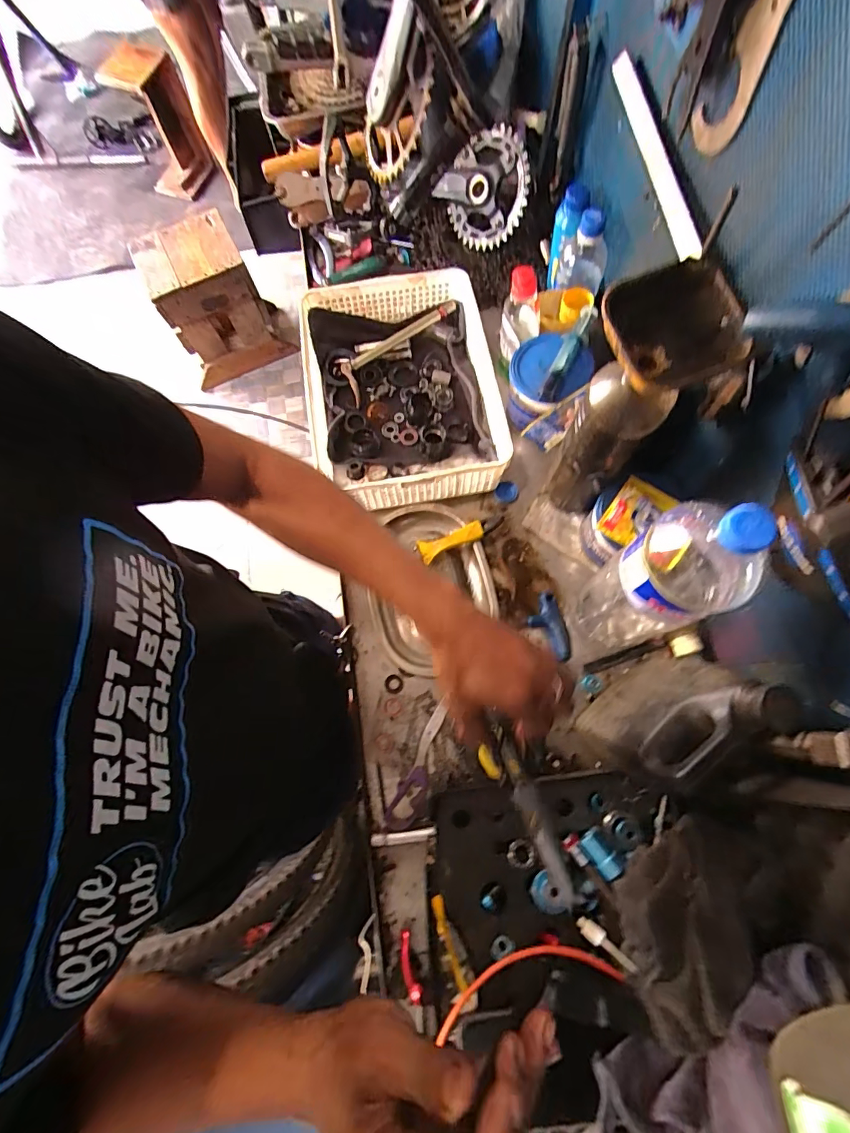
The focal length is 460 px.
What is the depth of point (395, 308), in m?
0.606
